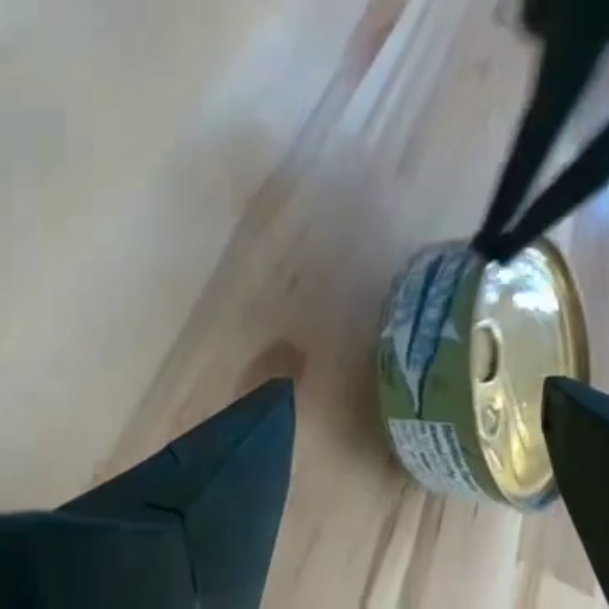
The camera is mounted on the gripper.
**Question:** How far is the tin at column 481, row 373 from the end effector fingertips?
[A] 9.4 cm [B] 6.6 cm [C] 3.3 cm [D] 4.6 cm
**Answer:** [D]

